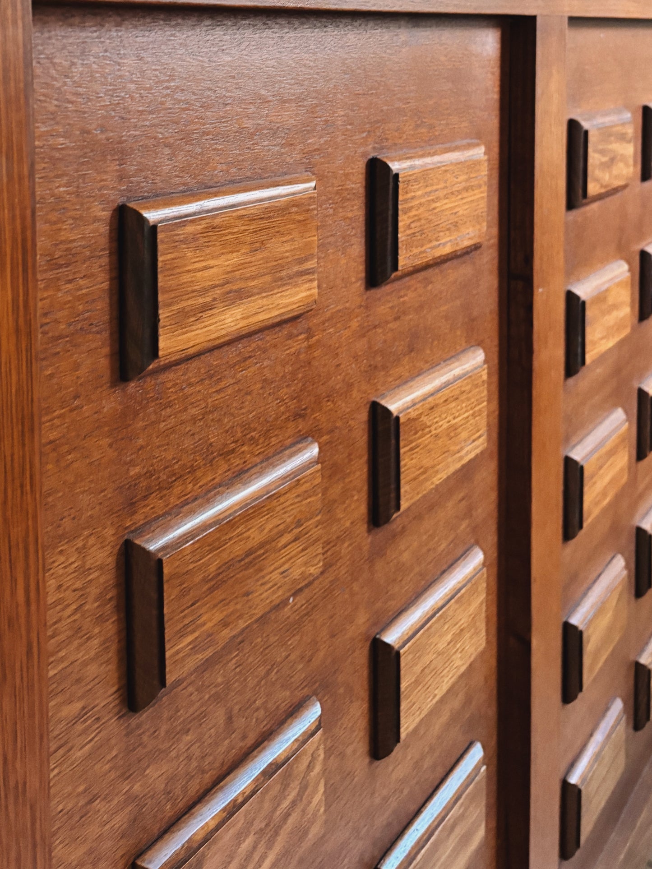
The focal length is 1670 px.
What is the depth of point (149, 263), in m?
0.715
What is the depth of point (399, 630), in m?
0.991
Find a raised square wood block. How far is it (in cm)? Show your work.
Pixel: (219, 567)
Endpoints: (128, 674), (316, 445)
Size in pixels = √((316 − 128)² + (674 − 445)²) = 296 px
Actual size ≈ 14.0 cm
Distance from the camera = focal length × actual size / size in pixels = 1670 × 14.0 / 296 = 79.0 cm
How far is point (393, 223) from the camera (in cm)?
91.9
